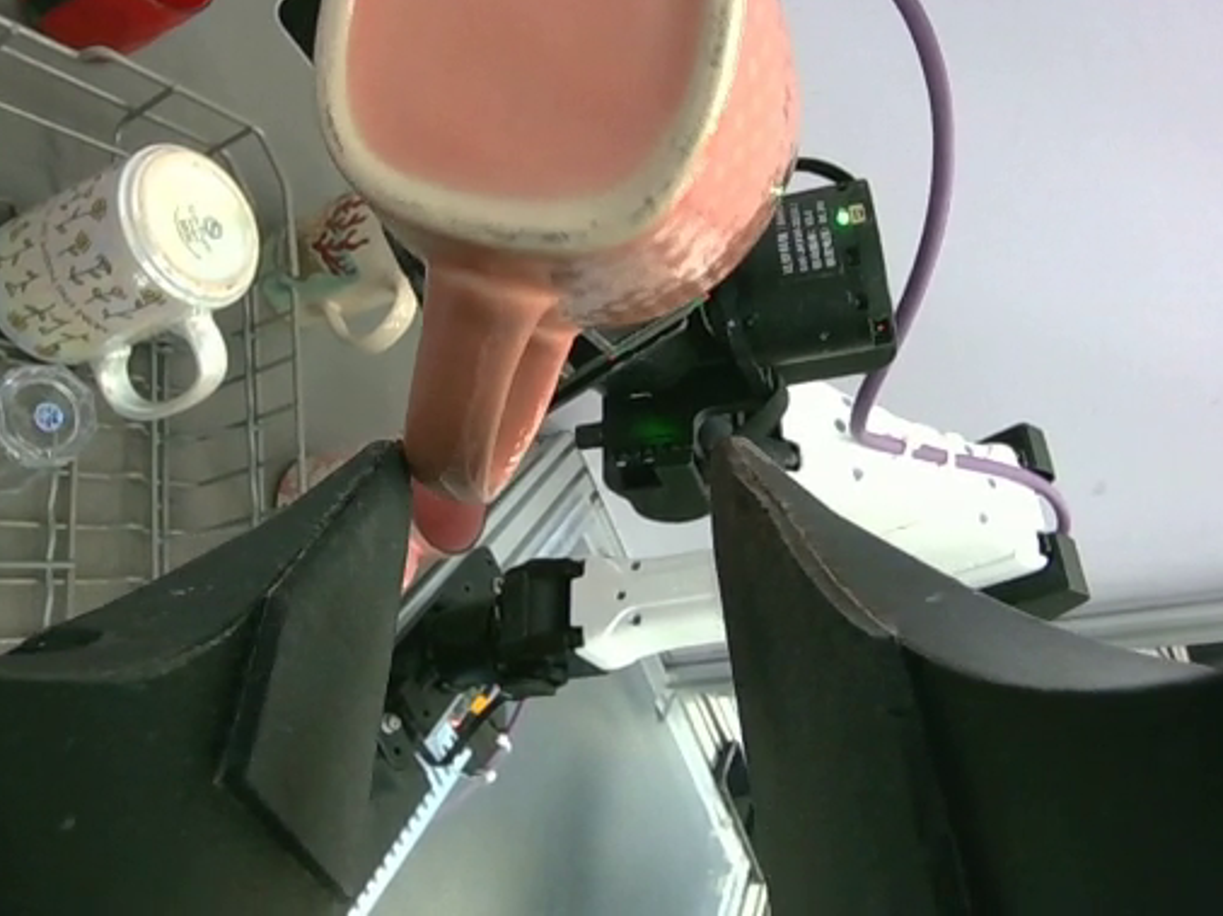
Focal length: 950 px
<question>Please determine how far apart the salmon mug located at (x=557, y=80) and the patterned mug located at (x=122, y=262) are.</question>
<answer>About 0.400 m.</answer>
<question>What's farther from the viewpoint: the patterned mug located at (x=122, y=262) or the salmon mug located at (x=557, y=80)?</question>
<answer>The patterned mug.</answer>
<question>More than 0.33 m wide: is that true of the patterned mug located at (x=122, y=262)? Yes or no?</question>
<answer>No.</answer>
